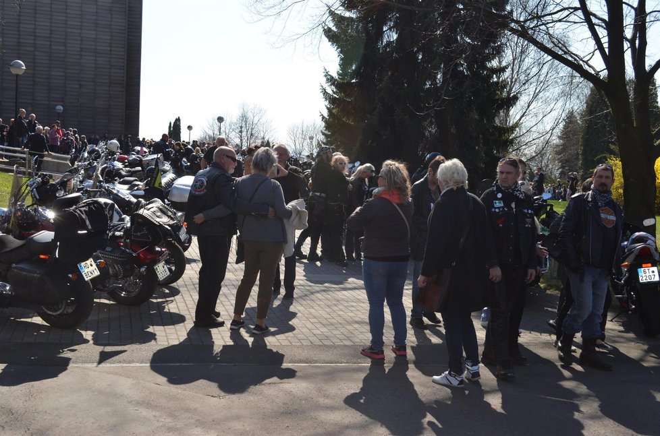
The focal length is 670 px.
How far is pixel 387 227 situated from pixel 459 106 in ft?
53.4

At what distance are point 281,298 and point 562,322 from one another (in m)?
3.51

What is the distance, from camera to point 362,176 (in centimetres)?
1222

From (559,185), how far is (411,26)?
30126 millimetres

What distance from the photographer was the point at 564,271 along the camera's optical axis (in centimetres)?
796

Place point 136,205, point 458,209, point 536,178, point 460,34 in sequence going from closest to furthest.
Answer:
1. point 458,209
2. point 136,205
3. point 460,34
4. point 536,178

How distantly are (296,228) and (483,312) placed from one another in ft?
8.60

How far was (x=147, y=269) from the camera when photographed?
7.38m

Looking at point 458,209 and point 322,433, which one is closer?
point 322,433

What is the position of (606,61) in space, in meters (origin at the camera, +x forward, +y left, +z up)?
(10.71, -4.43, 2.51)

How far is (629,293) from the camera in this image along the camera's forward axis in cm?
788

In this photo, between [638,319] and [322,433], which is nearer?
[322,433]

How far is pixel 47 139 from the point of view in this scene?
92.1 ft

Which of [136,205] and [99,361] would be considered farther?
[136,205]

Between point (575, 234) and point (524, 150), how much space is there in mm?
34375

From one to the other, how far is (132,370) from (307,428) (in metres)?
1.78

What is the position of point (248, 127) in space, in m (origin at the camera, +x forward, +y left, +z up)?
(75.38, 9.18, 10.20)

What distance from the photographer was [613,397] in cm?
554

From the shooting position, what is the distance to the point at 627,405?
5.36m

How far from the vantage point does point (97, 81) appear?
193ft

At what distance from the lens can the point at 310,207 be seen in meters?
11.7

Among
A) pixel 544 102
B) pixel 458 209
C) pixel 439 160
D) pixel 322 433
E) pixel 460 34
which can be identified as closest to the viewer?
pixel 322 433

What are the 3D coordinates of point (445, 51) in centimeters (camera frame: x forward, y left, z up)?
(1236, -213, 308)
